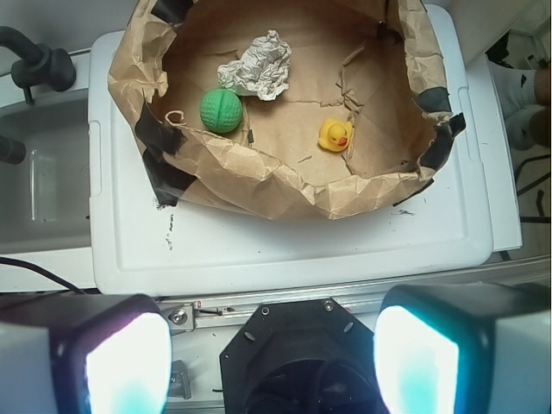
Question: checking depth order, pixel 149,95 or pixel 151,211 nearer the camera?
Answer: pixel 149,95

Question: Looking at this photo, what's the depth of pixel 288,155? I need it in cm. Roughly is fine.
Answer: 28

Question: what is distance of pixel 492,251 to the camera
I need it in cm. Roughly is fine.
Answer: 27

Question: In this picture, how far from the camera is pixel 166,283? I need it in cm. Roughly is fine.
Answer: 27

Question: Give me the range from the camera to pixel 319,19. I need it in cm. Roughly is fine.
Answer: 29

Question: what is distance of pixel 339,297 to the camera
I need it in cm. Roughly is fine.
Answer: 27

Question: What's the spatial distance between pixel 151,211 and pixel 492,251? I need it in cm. Roughly is fine.
Answer: 34

